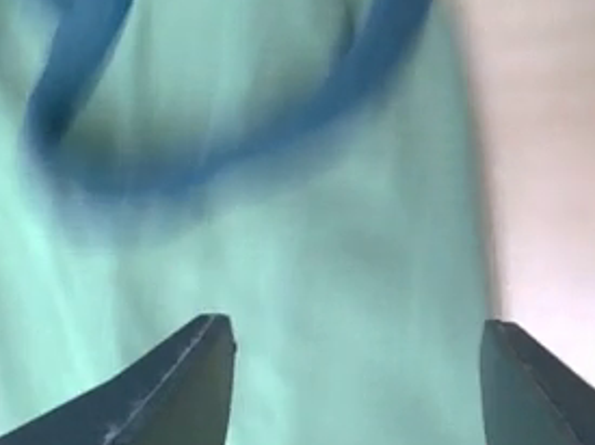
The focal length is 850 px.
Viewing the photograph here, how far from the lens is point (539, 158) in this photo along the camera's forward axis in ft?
0.695

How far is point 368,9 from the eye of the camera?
0.227 meters

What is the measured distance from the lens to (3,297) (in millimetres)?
329

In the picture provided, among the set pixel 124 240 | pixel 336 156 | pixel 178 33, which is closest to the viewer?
pixel 336 156

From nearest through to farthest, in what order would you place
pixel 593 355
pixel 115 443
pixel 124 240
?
pixel 115 443
pixel 593 355
pixel 124 240

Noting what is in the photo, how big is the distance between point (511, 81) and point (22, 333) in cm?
21.0

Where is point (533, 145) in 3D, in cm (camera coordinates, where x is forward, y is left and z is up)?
(21.2, -6.0, 2.0)

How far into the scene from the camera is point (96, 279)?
0.988 feet

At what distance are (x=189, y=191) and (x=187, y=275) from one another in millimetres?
28

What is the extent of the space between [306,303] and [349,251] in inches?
0.92

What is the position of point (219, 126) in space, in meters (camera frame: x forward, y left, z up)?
(0.261, 0.023, 0.029)

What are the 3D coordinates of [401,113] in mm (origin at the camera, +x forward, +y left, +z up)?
(229, -28, 30)

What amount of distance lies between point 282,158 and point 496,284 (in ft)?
0.239

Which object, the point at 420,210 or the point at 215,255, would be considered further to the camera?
the point at 215,255

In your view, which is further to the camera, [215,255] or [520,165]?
[215,255]

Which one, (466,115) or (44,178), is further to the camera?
(44,178)

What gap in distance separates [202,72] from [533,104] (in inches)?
4.06

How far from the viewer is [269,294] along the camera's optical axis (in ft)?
0.866

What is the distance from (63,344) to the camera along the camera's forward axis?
317mm

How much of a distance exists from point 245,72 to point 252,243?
0.052m

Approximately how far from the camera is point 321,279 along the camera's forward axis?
0.253 m

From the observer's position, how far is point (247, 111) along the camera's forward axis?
25.5cm

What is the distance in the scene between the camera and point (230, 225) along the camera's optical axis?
0.267 metres
